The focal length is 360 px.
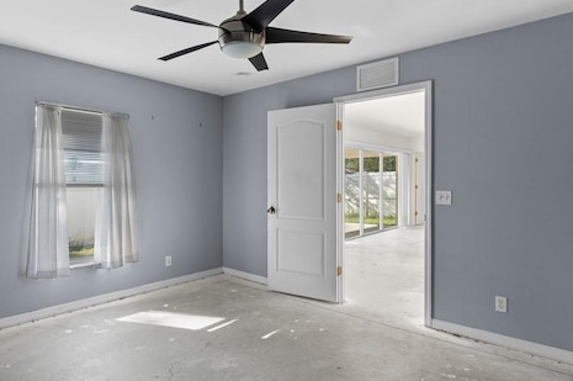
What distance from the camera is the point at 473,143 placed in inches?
128

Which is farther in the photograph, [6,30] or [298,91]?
[298,91]

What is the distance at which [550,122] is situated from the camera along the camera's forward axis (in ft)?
9.65

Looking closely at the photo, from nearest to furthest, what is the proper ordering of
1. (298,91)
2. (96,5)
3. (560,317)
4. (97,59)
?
(96,5) → (560,317) → (97,59) → (298,91)

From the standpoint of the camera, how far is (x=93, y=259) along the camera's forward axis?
369 cm

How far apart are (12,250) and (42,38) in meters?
1.92

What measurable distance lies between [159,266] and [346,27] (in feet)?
11.0

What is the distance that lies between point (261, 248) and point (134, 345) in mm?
2193

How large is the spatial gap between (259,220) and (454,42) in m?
2.87

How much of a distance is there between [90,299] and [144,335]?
111 cm

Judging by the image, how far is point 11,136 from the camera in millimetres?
3070

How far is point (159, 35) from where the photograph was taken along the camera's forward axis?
2.92 meters

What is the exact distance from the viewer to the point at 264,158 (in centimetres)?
472

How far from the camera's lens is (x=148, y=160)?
423cm

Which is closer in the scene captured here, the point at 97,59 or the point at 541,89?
the point at 541,89

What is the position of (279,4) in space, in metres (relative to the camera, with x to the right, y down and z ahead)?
(-0.05, -0.96, 1.86)

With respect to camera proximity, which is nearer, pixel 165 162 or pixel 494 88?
pixel 494 88

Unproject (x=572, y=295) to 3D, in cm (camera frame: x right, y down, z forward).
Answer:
(204, 76, 287)

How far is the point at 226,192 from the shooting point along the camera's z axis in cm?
515

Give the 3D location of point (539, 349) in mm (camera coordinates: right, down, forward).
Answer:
(1873, 1193, 2953)

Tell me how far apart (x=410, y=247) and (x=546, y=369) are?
16.1 feet

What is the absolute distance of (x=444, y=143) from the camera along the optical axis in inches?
134

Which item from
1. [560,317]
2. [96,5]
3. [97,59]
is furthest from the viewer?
[97,59]
